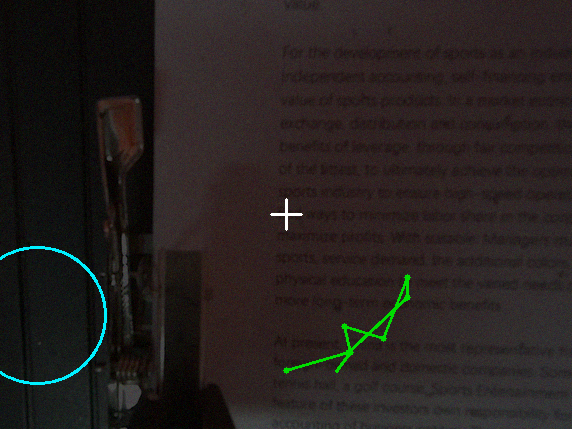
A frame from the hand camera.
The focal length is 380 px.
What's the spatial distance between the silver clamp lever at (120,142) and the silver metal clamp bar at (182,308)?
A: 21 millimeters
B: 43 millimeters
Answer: B: 43 millimeters
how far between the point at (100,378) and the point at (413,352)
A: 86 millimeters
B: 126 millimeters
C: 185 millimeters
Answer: A: 86 millimeters
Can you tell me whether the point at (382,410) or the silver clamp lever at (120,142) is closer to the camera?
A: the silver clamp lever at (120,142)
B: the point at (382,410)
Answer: A: the silver clamp lever at (120,142)
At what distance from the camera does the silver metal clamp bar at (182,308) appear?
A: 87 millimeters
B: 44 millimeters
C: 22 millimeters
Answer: A: 87 millimeters
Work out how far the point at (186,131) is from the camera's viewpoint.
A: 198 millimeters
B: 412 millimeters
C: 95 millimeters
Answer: C: 95 millimeters
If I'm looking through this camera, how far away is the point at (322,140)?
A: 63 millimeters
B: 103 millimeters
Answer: B: 103 millimeters
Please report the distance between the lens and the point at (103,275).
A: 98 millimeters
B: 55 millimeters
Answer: A: 98 millimeters
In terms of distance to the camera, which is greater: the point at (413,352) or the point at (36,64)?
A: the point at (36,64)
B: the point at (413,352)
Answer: B: the point at (413,352)
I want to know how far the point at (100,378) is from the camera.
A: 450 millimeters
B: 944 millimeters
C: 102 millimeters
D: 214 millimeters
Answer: C: 102 millimeters
